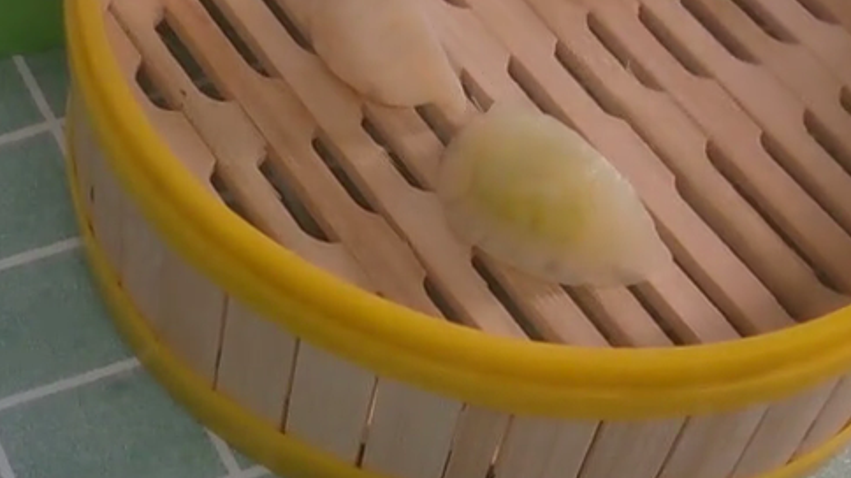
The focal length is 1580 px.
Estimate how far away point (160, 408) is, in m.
0.38
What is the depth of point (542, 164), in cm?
35.4
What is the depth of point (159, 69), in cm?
39.6
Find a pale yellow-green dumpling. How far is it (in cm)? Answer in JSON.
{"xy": [540, 202], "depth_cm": 35.4}
